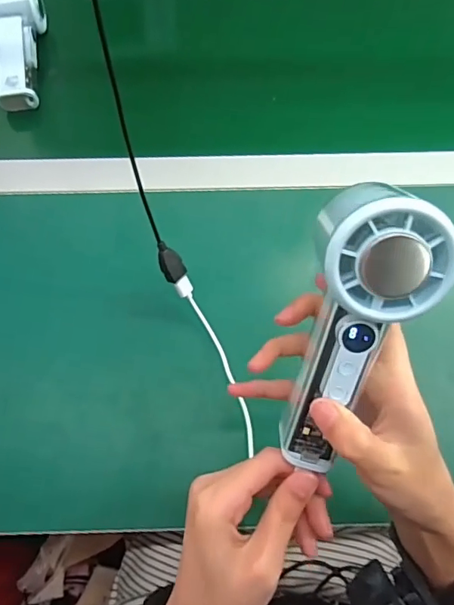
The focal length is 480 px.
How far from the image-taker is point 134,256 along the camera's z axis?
43.1cm

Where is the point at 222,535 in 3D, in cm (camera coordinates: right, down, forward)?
(-0.3, 12.2, 26.6)

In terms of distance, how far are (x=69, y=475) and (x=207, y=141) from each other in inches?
27.91

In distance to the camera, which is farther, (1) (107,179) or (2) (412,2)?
(2) (412,2)

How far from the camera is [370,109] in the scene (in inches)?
32.42

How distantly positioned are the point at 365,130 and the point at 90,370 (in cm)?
66.1

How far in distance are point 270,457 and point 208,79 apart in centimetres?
78.0

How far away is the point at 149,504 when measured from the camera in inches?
14.92

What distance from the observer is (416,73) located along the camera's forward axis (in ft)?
2.506

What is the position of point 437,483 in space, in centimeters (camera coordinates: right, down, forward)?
(11.0, 9.4, 27.2)

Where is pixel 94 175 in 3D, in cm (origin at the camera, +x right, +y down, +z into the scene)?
(-13.6, -13.0, 47.9)

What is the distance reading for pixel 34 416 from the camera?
0.402 m

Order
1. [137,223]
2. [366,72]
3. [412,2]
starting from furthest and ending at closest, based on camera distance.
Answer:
[366,72] > [412,2] > [137,223]

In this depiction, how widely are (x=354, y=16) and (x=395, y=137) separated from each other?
208 millimetres

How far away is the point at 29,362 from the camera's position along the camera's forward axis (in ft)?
1.354

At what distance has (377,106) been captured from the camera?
0.816 meters

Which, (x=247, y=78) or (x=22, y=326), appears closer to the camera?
(x=22, y=326)

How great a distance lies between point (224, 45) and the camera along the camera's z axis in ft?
2.762

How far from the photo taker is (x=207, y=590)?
0.860ft

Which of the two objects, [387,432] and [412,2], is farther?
[412,2]

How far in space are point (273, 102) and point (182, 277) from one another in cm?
60.1

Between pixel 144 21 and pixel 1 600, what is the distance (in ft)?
3.301

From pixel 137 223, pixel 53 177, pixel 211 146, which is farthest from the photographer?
pixel 211 146
